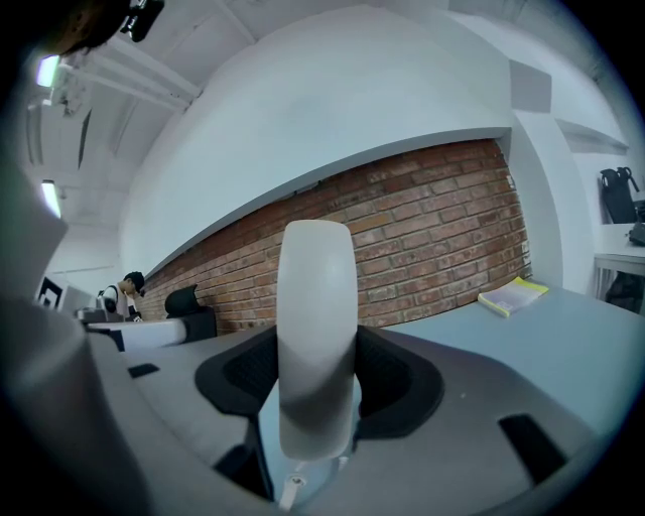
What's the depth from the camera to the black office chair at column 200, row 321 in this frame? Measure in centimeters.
72.6
